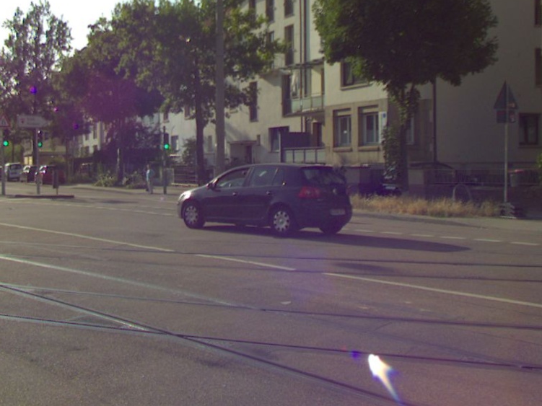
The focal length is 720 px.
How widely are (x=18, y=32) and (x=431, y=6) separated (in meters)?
53.8

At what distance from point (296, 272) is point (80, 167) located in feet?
189

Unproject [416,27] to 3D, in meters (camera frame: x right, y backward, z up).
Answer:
(3.82, -20.67, 4.67)

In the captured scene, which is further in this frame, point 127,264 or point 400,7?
point 400,7

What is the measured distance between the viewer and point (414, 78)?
22.3 m

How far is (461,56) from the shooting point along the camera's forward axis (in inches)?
847

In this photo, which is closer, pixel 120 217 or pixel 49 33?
pixel 120 217

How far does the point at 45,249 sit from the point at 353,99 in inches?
1036

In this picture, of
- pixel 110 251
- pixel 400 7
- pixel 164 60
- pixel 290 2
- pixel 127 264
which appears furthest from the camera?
pixel 290 2

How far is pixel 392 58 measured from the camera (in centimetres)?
2148

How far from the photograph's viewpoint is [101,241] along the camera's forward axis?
13.0 m

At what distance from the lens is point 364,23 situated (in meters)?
20.6

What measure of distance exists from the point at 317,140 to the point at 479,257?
31.9m

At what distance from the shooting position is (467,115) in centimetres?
3628

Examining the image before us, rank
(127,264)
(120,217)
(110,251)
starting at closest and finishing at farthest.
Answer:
(127,264), (110,251), (120,217)

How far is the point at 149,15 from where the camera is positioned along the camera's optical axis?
3319 centimetres

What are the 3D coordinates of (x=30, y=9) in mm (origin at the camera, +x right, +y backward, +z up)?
(-23158, -66332, 18395)

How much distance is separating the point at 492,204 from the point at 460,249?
8.77 metres

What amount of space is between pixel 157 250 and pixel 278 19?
117 feet

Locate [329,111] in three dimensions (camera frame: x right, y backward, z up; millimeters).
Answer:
(2824, -37932, 4555)

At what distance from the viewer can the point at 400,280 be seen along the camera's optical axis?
30.0 ft

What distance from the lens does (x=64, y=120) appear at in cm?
5457

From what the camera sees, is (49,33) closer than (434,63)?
No
